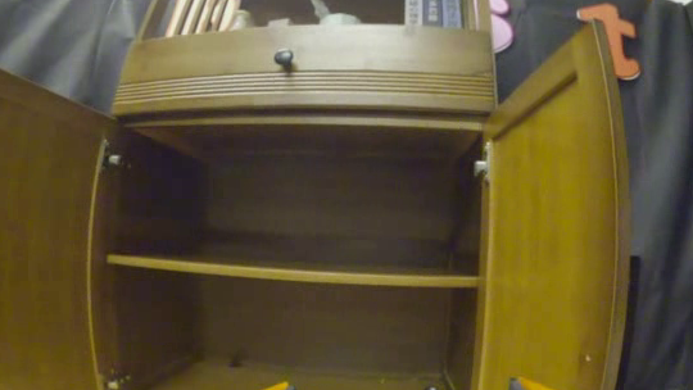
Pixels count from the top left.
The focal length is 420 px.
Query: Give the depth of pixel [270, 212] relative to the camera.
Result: Approximately 87.2 centimetres
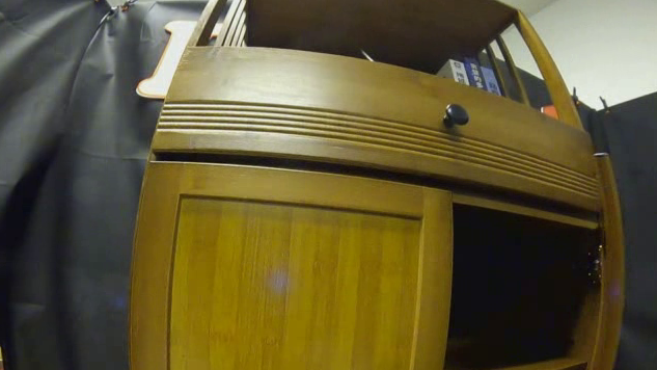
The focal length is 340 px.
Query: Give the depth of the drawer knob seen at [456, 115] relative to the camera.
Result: Approximately 29.6 centimetres
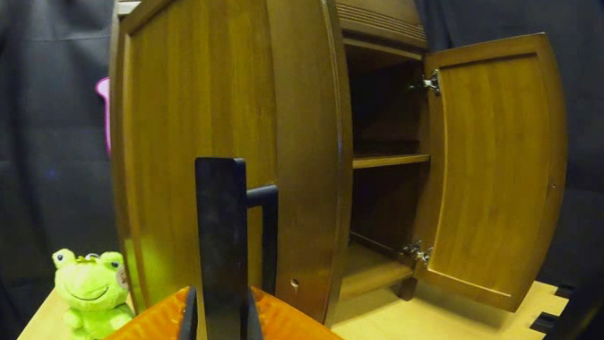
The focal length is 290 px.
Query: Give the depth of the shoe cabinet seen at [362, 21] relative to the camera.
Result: Approximately 39.5 centimetres
